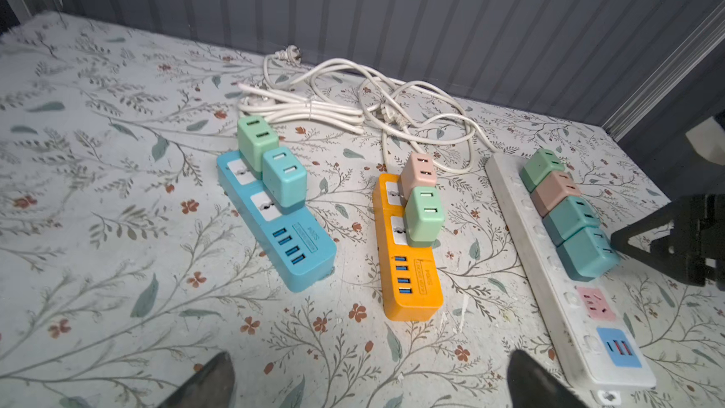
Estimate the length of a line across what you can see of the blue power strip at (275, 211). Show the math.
Real size ≈ 15.9 cm
Opposite edges: (236, 151), (320, 279)
Apparent size = √((320 - 236)² + (279 - 151)²) = 153 px
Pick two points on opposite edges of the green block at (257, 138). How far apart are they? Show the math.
Real size ≈ 3.9 cm
Opposite edges: (241, 153), (270, 128)
Apparent size = √((270 - 241)² + (153 - 128)²) = 38 px
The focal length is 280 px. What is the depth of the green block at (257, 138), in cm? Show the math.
Depth = focal length × real size / apparent size = 280 × 3.9 / 38 = 28.7 cm
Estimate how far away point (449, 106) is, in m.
0.566
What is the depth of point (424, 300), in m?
0.255
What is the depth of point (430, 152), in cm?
45.5
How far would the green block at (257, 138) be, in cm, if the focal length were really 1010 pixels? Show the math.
Depth = focal length × real size / apparent size = 1010 × 3.9 / 38 = 103.7 cm
